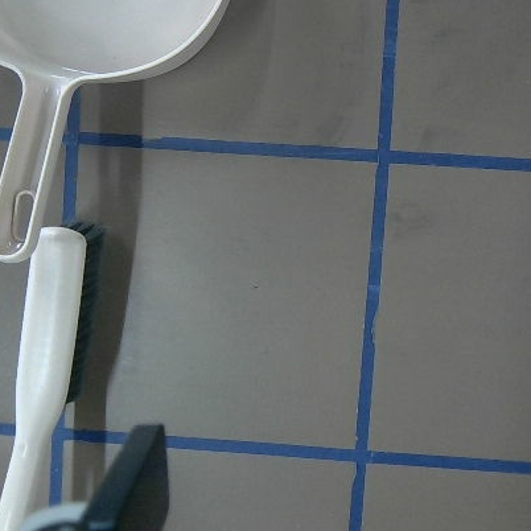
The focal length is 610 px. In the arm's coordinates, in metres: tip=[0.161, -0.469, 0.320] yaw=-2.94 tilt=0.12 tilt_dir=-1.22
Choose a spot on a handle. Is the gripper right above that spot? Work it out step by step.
Handle: pixel (25, 184)
Where the gripper would land: (332, 296)
Error right in the picture ≈ -0.206 m
Error up in the picture ≈ 0.088 m
Picture right, in the arm's axes = (cos(yaw), sin(yaw)) = (cos(-2.94), sin(-2.94)) = (-0.980, -0.200)
Picture up, in the arm's axes = (-sin(yaw), cos(yaw)) = (0.200, -0.980)
Move = error right × picture right + error up × picture up = -0.206 × (-0.980, -0.200) + 0.088 × (0.200, -0.980) = (0.219, -0.045) m
Target = tip + move = (0.161, -0.469) + (0.219, -0.045) = (0.380, -0.514) m
Length of the move = √(0.219² + (-0.045)²) = 0.224 m
Lined up (within 0.02 m)? 0.224 ≥ 0.02, so no
